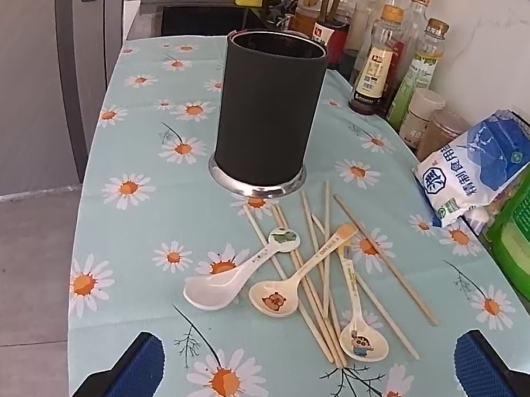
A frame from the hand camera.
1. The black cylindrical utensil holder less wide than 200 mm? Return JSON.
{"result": true}
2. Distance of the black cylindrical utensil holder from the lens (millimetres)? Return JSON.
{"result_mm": 310}
